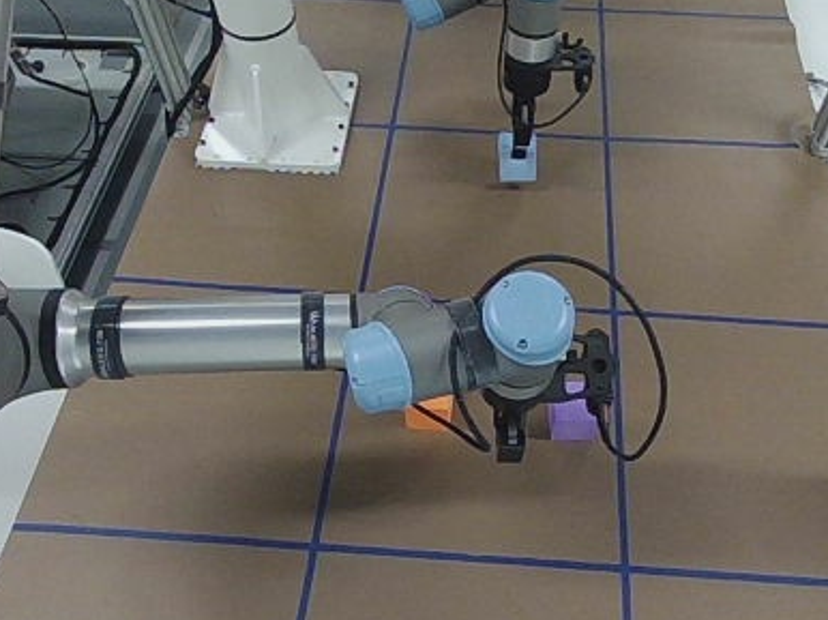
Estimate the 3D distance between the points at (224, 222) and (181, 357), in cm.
65.0
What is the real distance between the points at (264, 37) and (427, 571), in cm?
86.1
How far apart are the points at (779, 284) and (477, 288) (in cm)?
48.3
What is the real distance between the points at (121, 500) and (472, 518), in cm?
46.9
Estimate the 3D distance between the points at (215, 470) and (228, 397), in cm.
11.3
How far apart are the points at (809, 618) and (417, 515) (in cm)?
50.2
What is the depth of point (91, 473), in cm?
107.8
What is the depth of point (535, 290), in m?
0.645
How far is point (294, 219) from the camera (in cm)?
134.0
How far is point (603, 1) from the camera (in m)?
1.714
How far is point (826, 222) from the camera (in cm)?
134.2
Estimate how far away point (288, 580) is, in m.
0.997
